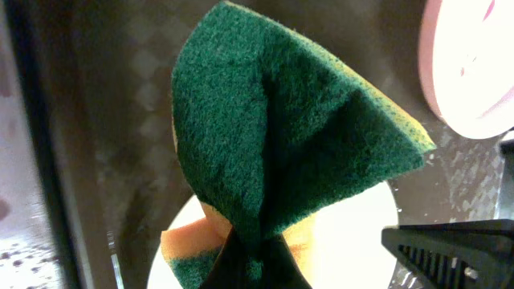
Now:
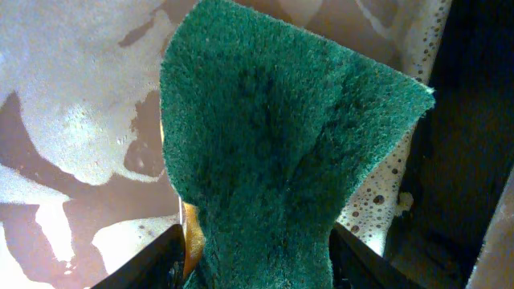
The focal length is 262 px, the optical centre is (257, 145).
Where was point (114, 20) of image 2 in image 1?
out of view
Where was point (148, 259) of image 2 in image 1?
on the gripper
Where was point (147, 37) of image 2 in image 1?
out of view
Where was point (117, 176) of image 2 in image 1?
out of view
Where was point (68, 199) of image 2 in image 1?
out of view
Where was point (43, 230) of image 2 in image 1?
out of view
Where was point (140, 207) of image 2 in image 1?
out of view
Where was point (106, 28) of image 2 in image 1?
out of view
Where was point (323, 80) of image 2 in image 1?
moved
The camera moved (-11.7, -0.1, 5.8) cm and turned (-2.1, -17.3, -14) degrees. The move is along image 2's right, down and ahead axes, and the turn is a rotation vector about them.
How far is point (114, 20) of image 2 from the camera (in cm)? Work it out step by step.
Same point in image 1: out of view, so can't triangulate
Estimated depth ≈ 8.8 cm
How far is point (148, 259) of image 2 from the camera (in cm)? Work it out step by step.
Same point in image 1: it moves with the camera, so can't triangulate
Estimated depth ≈ 6.8 cm
